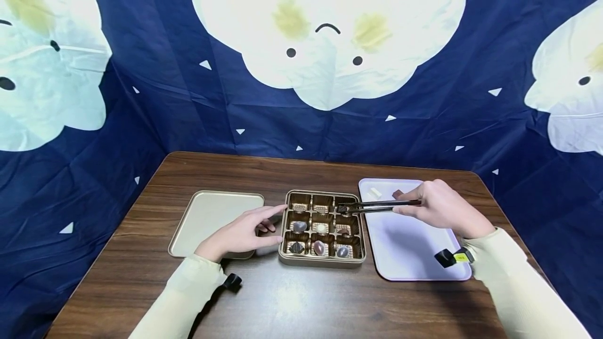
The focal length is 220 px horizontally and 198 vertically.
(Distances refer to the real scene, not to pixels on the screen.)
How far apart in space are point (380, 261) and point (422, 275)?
93 millimetres

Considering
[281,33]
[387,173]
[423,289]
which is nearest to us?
[281,33]

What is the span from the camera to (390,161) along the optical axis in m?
0.712

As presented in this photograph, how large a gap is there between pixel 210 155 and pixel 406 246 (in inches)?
24.75

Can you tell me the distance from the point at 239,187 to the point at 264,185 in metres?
0.069

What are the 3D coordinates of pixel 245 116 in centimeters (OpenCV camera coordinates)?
(-17.0, -15.3, 58.5)

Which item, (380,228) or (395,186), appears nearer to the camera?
(380,228)

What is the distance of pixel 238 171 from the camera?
66.5cm

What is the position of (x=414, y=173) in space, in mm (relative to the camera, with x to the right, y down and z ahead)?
(340, 15, 715)

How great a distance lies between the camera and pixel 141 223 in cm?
52.9

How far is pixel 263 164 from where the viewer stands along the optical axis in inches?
27.34

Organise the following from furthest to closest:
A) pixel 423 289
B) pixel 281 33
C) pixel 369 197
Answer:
pixel 369 197 → pixel 423 289 → pixel 281 33

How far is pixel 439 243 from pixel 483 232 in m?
0.253

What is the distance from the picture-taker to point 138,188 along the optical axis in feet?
1.886

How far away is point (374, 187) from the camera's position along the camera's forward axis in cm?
64.5

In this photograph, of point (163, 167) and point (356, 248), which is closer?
point (356, 248)

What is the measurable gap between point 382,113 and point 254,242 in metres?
0.436

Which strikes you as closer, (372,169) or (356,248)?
(356,248)

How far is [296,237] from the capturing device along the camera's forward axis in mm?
508

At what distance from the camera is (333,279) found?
47.7cm

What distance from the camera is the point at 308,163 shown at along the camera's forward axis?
70.9cm

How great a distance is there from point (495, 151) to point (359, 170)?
40.3 cm

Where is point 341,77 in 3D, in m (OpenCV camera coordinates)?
(0.068, -0.212, 0.464)
